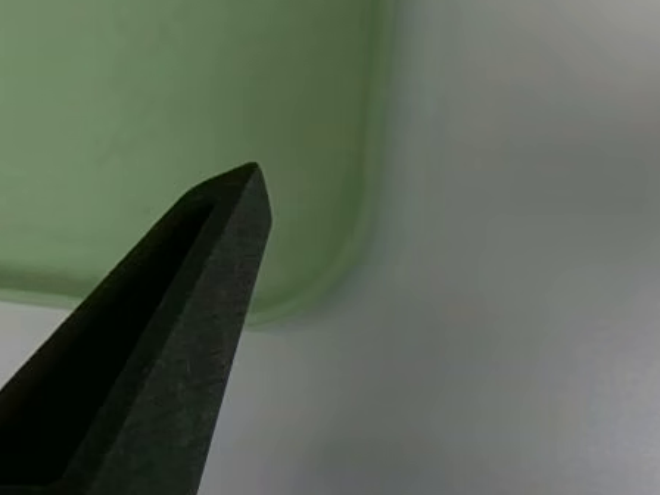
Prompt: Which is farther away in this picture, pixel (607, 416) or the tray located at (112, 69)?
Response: The tray located at (112, 69), I'd say.

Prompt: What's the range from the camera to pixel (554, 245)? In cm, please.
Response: Around 23.1 cm.

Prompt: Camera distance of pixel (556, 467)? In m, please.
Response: Its depth is about 0.230 m.

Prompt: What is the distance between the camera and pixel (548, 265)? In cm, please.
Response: That's 23.1 cm.

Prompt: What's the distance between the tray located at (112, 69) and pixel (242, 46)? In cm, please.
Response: About 3.5 cm, straight-line.

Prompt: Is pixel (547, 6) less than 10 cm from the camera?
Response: no

